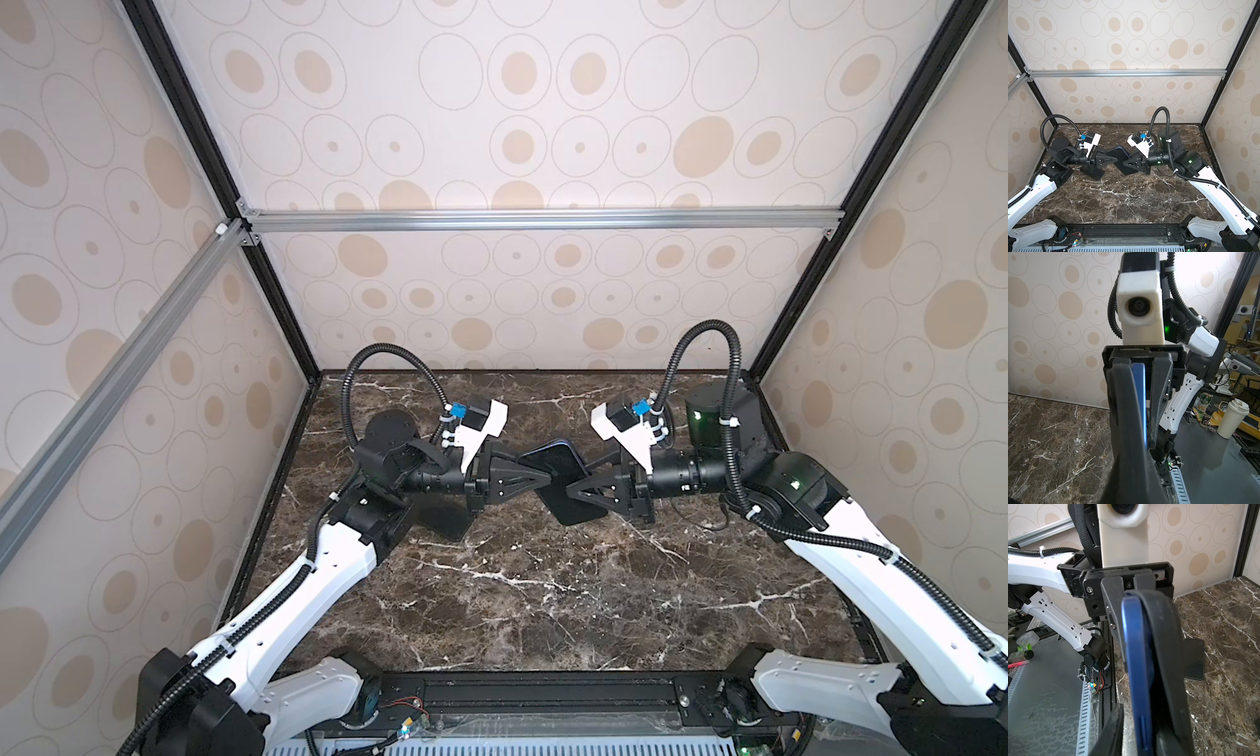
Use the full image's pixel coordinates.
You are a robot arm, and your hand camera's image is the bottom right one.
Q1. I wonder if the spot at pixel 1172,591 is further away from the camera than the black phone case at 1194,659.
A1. no

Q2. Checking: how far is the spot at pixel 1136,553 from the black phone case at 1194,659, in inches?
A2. roughly 17.1 in

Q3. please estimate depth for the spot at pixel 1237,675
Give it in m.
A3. Estimated at 0.423 m.

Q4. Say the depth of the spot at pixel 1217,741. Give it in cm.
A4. Close to 34.3 cm.

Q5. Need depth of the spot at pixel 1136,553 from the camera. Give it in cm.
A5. Estimated at 14.4 cm.

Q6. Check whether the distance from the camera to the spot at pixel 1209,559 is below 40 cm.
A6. no

